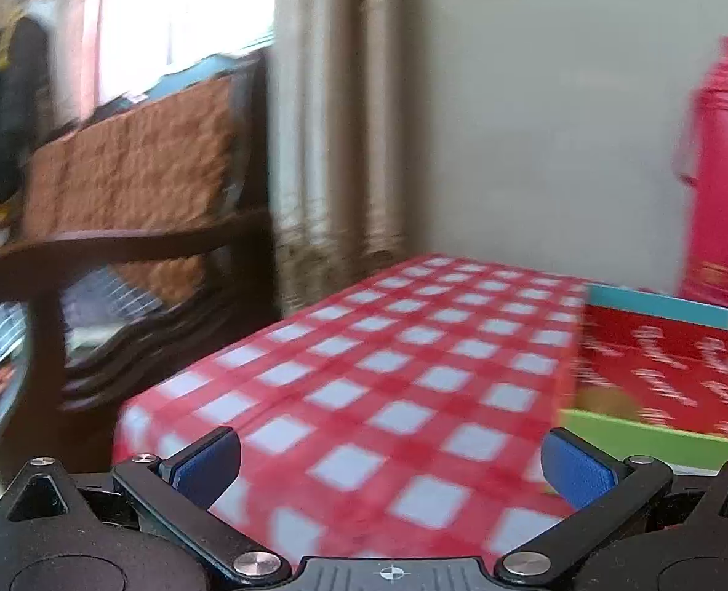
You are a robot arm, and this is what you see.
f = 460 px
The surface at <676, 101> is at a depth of 0.488 m.
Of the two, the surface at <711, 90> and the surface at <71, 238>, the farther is the surface at <71, 238>.
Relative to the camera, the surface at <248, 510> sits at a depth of 0.238 m.
